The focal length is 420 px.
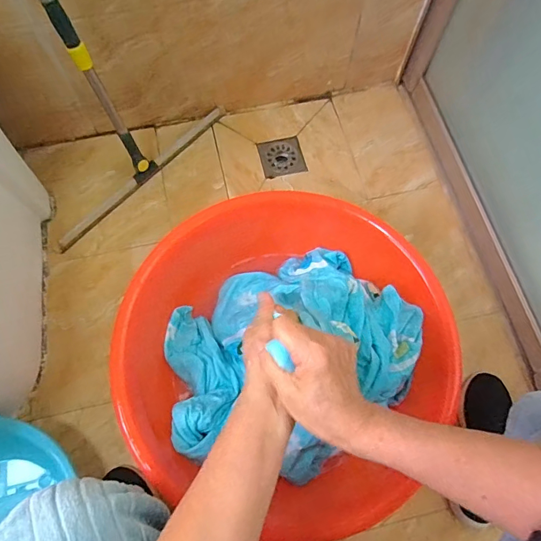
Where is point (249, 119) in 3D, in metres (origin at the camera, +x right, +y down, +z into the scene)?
(-0.051, -0.371, 1.019)

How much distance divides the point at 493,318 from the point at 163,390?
646 mm

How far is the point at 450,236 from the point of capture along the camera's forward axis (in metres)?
0.879

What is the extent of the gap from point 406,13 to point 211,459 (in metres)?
0.937

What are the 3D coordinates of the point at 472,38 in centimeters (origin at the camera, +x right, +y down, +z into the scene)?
(37.2, -42.8, 76.8)

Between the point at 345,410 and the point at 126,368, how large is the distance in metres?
0.414

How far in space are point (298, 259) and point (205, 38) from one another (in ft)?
1.564

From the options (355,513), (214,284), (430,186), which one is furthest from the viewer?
(430,186)

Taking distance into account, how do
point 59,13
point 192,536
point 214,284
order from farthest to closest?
1. point 214,284
2. point 59,13
3. point 192,536

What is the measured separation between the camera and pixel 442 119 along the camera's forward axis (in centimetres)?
91.7

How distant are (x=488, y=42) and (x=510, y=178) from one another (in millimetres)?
242

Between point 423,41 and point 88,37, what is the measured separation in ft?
2.232

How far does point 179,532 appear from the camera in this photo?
0.955ft

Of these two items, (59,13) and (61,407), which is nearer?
(59,13)

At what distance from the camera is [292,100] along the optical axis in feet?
3.399

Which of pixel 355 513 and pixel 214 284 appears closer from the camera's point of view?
pixel 355 513

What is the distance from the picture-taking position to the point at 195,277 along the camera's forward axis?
78.4 centimetres

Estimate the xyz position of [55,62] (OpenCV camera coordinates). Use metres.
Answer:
(-0.412, -0.400, 0.799)

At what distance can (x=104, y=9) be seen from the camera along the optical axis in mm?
723

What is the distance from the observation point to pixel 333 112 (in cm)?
102.3

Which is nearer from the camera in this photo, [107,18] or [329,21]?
[107,18]

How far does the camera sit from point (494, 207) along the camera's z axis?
2.666ft

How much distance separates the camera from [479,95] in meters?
0.789
